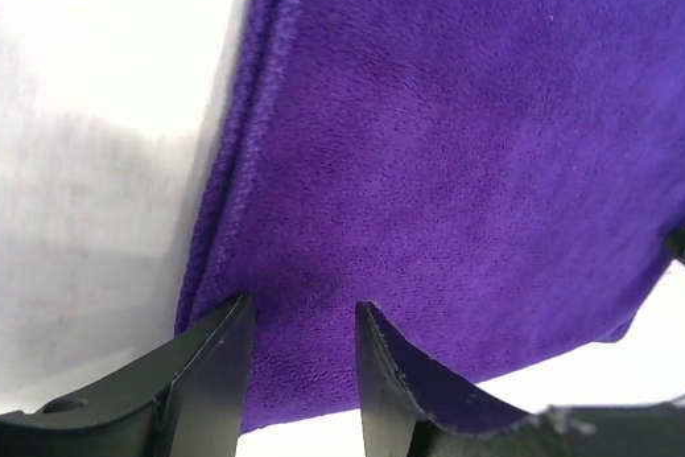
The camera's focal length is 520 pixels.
| Euclidean distance to the towel seen at [479, 140] from fingertips | 3 in |
